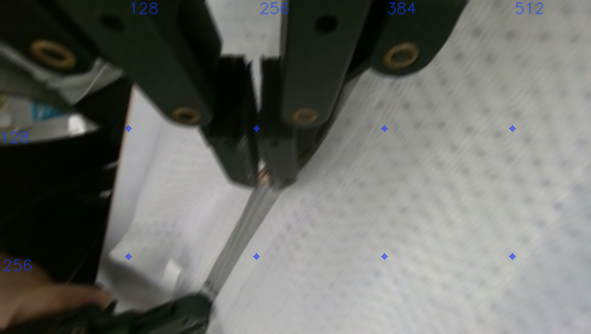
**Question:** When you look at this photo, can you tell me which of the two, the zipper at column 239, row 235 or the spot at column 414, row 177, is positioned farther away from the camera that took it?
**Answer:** The zipper at column 239, row 235.

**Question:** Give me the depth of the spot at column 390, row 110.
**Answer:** 11 cm.

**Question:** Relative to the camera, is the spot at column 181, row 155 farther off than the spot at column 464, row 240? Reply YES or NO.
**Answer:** YES.

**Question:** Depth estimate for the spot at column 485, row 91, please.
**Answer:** 9 cm.

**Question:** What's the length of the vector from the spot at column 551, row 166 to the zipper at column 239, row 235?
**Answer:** 14 cm.

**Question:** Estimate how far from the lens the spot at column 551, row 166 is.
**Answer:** 9 cm.

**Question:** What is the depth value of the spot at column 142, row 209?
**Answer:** 20 cm.

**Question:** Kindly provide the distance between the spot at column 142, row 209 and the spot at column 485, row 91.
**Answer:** 20 cm.

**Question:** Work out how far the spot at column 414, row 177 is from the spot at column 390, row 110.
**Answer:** 3 cm.

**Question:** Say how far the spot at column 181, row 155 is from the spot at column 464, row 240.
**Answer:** 14 cm.

